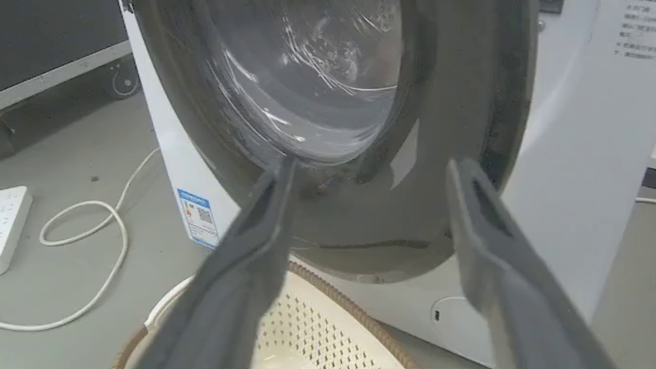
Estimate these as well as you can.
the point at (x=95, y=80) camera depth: 5 feet.
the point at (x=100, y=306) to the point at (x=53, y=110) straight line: 3 feet.
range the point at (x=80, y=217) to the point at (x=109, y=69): 2 feet.
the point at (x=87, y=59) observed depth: 4 feet.
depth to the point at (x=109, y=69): 4 feet.
